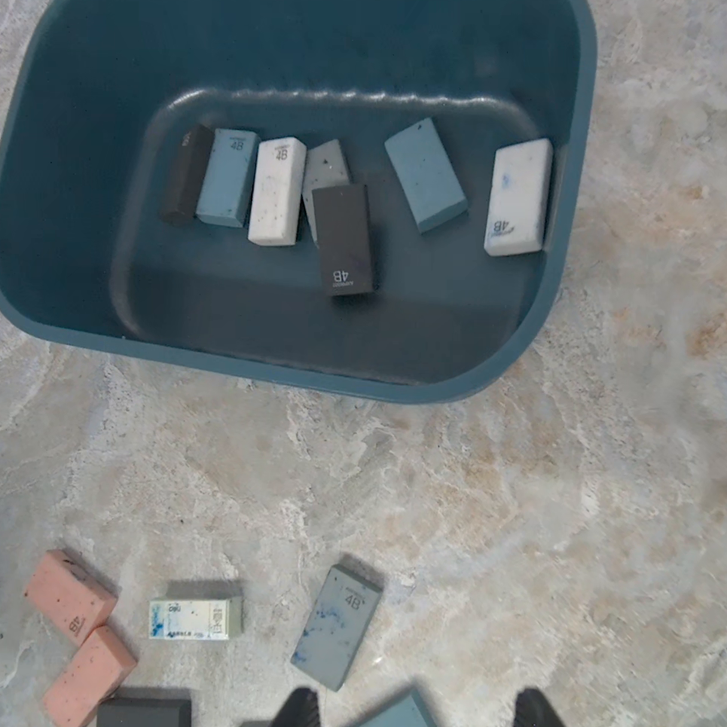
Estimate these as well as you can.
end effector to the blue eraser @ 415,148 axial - 20.6 cm
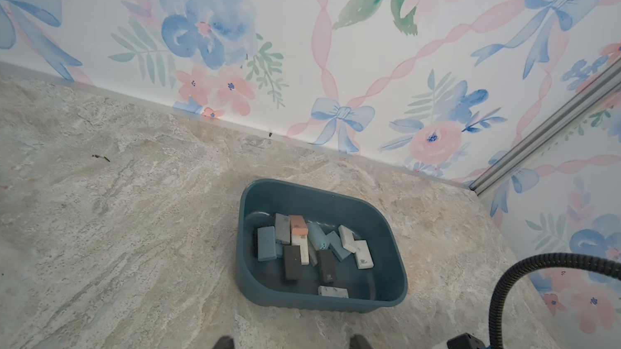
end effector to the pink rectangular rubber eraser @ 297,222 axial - 29.9 cm
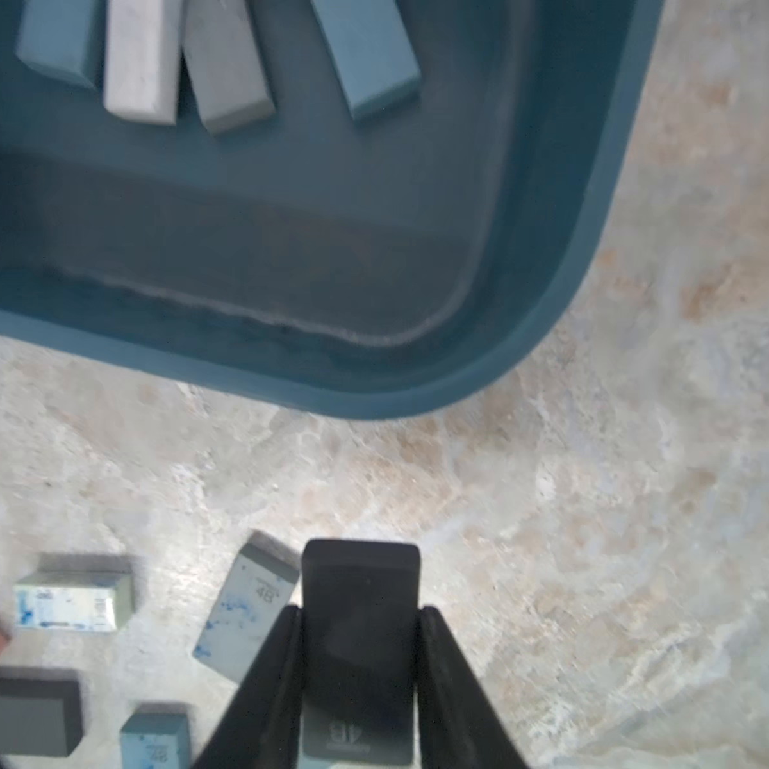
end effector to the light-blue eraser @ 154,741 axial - 3.0 cm
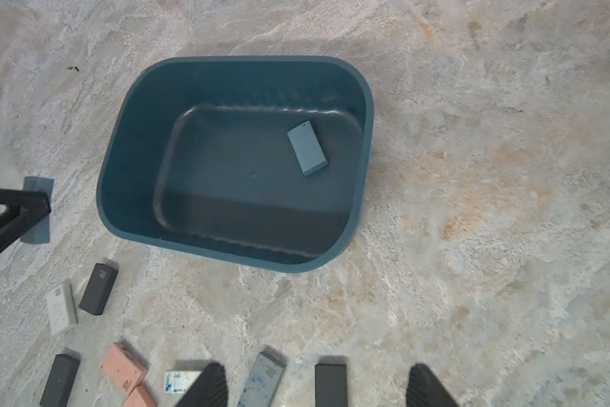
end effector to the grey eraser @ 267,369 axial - 12.8 cm
